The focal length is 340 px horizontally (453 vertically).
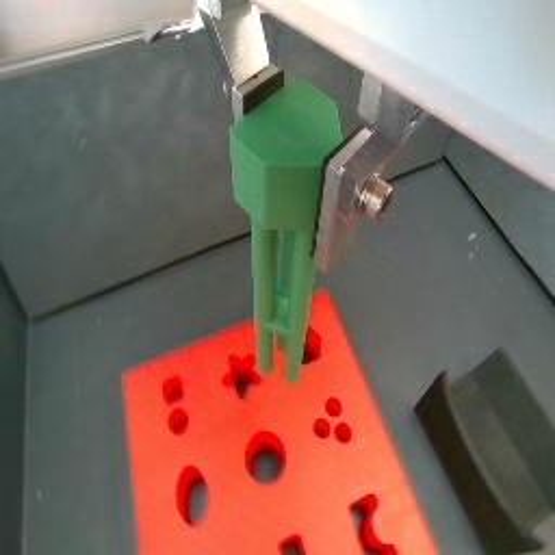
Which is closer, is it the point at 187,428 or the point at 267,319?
the point at 267,319

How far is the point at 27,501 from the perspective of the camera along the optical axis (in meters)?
0.339

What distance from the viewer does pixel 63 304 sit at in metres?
0.431

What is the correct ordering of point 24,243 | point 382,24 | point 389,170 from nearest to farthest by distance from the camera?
point 382,24 → point 24,243 → point 389,170

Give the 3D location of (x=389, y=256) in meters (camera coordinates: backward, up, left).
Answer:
(-0.474, 0.024, -0.165)

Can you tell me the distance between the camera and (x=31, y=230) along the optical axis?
1.348ft

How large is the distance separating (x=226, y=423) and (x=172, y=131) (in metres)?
0.285

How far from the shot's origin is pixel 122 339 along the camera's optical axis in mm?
419

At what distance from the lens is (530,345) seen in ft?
1.358

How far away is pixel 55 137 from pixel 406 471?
19.34 inches

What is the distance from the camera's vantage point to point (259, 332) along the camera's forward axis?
19.9 cm

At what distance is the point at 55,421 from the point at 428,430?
40.9 centimetres

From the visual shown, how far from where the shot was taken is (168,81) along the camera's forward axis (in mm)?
427

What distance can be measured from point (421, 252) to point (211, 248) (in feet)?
0.975

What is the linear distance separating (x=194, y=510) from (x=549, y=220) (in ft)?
1.710

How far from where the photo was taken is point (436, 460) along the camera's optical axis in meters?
0.356

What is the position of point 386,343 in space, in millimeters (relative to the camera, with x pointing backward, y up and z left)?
(-417, -59, -143)

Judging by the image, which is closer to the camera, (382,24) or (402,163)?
(382,24)

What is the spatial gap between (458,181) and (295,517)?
46.6 centimetres

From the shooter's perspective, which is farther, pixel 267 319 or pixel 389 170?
pixel 389 170

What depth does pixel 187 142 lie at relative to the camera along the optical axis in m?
0.444

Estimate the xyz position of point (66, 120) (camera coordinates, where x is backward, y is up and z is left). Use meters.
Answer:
(-0.405, 0.144, 0.247)

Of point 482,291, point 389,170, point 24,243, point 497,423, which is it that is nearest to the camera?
point 497,423
